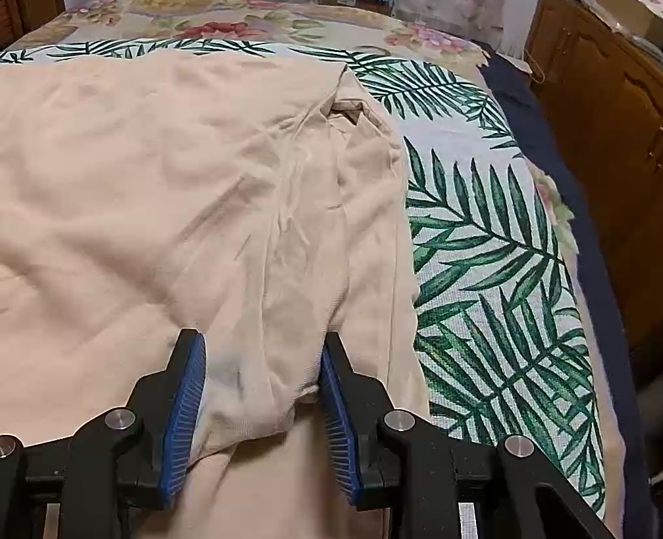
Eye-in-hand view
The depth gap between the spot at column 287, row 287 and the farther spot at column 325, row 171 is 4.5 cm.
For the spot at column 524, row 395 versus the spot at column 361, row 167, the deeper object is the spot at column 361, row 167.
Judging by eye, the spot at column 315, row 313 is 13.8 cm from the camera.
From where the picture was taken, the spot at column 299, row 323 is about 13.5 cm away.
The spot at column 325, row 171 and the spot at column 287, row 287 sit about 7.0 cm from each other.
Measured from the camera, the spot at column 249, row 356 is 12.5 cm away.
